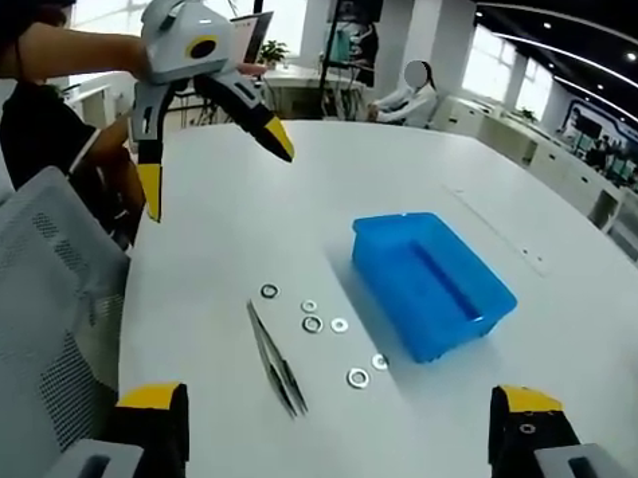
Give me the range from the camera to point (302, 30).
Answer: Around 128.4 inches
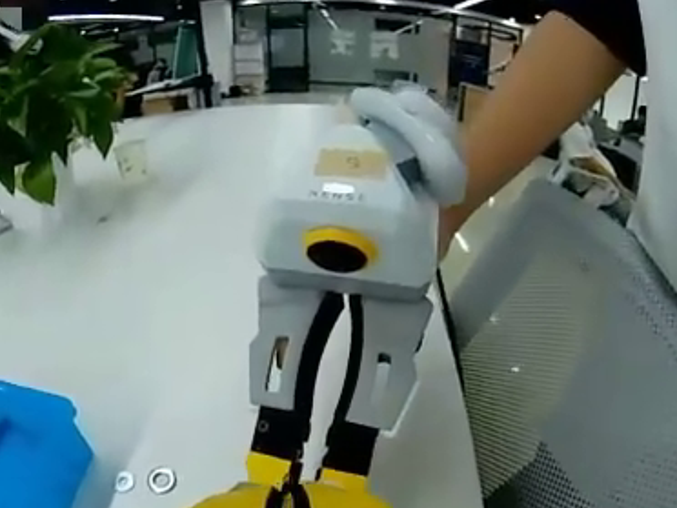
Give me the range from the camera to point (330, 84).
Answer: Around 232.6 inches
